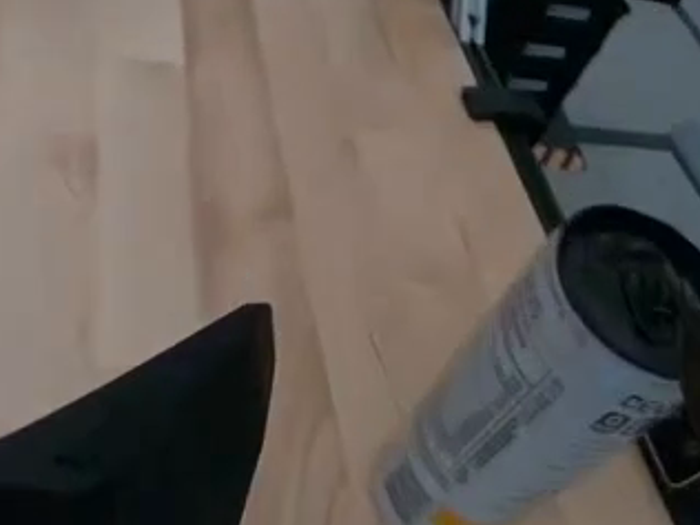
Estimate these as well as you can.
Camera-wise, pixel (382,497) or pixel (353,114), which is closer? Pixel (382,497).
depth of pixel (698,14)
Report lengths in cm. Around 262.1 centimetres.
Which one's further back, pixel (641,134) or pixel (521,71)? Pixel (641,134).
Is pixel (273,173) nearer to the camera than pixel (410,16), or the other way round? Pixel (273,173).
How far is pixel (641,134) away from pixel (698,14) in cm? Around 101.3 centimetres.
